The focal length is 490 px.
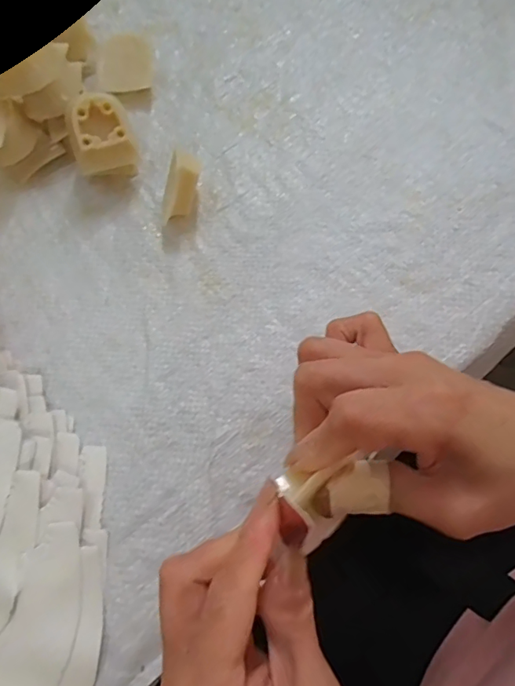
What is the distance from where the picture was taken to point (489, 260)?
0.993ft

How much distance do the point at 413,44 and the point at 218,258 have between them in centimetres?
22.3

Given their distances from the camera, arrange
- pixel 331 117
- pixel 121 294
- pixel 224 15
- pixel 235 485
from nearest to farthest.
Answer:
1. pixel 235 485
2. pixel 121 294
3. pixel 331 117
4. pixel 224 15

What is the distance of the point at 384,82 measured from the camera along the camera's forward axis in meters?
0.349

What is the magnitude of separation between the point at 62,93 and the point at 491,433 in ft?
1.043

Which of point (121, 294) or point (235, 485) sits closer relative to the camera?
point (235, 485)

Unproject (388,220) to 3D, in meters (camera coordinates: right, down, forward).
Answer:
(0.085, -0.079, 0.315)

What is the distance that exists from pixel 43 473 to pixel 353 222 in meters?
0.238

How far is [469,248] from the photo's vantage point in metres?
0.307

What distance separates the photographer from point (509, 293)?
295mm

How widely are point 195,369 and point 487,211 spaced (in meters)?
0.212

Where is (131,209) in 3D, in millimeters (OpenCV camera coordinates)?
(-84, -89, 324)

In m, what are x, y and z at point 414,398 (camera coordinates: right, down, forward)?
(0.055, 0.019, 0.171)

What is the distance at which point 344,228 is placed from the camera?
31.6 cm

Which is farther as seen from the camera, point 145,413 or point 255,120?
point 255,120

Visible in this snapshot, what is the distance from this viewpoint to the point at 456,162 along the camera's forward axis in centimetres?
32.7

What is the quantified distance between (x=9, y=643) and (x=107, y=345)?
0.158m

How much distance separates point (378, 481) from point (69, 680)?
179 millimetres

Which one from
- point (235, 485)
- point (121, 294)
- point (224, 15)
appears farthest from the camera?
point (224, 15)

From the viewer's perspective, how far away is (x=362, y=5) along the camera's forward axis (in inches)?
14.80

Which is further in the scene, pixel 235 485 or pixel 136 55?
pixel 136 55

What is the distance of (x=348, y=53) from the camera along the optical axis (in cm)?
36.1

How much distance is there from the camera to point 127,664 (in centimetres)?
24.1
